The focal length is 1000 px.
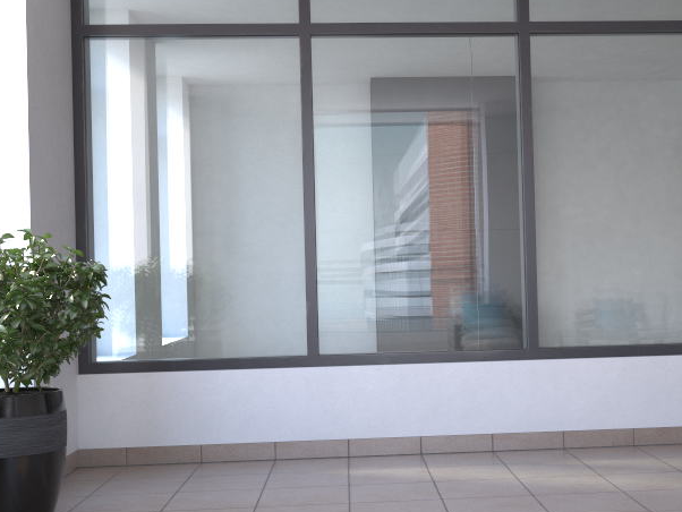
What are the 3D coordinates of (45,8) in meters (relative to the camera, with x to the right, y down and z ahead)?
(-1.47, -1.24, 5.18)

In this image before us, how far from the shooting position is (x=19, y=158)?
15.9ft

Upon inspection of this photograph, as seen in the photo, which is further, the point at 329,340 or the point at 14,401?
the point at 329,340

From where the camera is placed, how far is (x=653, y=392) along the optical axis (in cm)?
553

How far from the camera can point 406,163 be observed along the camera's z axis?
18.5ft

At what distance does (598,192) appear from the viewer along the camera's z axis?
5629 mm

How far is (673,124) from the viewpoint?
5.64 metres

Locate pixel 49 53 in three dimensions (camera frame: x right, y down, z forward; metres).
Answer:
(-1.46, -1.02, 5.22)

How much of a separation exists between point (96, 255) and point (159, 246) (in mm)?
339

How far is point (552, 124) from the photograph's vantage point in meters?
5.64

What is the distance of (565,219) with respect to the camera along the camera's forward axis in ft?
18.4

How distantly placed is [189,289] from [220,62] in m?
1.27

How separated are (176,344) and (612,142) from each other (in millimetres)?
2701

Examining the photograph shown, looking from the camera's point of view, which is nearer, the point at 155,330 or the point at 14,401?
the point at 14,401

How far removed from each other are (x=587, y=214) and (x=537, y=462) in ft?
4.77

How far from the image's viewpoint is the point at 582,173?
5.63 metres

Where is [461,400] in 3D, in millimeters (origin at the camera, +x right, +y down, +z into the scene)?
(669, 802, 5527)

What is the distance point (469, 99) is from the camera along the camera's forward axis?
5651 millimetres

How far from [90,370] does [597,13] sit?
3469 mm

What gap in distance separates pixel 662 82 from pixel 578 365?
5.55ft

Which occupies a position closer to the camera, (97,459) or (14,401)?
(14,401)
